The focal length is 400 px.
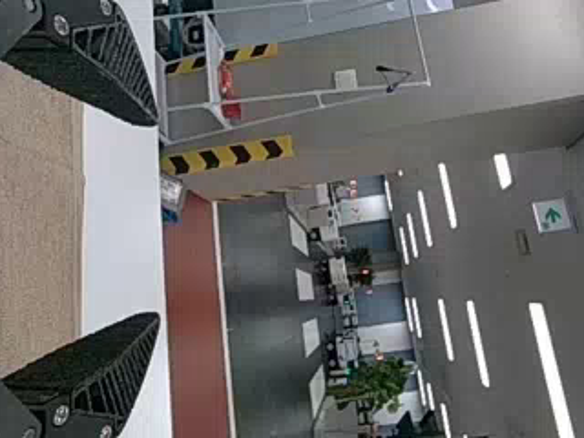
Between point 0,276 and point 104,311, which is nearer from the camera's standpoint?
point 0,276

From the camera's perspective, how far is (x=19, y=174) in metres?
0.33

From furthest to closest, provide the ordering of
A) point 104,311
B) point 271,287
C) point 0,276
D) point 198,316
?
1. point 271,287
2. point 198,316
3. point 104,311
4. point 0,276

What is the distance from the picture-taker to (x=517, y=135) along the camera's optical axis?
2.44m

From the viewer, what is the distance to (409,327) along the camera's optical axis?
36.912ft

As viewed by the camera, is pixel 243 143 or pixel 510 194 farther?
pixel 510 194

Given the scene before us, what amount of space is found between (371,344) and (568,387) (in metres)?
8.62

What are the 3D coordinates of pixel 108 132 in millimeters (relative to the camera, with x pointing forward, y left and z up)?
(493, 223, 106)

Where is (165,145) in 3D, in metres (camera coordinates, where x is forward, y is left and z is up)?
(2.380, 0.747, 0.438)

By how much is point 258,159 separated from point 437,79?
3.647 feet

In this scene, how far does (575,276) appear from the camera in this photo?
2895 mm

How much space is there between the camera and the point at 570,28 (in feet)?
6.82

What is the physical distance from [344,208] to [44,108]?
11.54m

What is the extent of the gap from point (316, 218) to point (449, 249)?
3.07m

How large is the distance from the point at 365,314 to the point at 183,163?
1026.9cm

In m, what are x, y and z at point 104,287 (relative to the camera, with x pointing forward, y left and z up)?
(0.441, 0.203, -0.075)

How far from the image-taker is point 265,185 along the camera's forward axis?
112.41 inches

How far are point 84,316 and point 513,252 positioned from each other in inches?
175.21

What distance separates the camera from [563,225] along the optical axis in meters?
2.75

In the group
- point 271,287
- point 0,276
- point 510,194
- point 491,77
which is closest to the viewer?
point 0,276

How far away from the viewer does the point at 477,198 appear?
196.02 inches

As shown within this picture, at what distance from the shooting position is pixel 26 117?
350 mm

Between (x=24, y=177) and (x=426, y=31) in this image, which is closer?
(x=24, y=177)
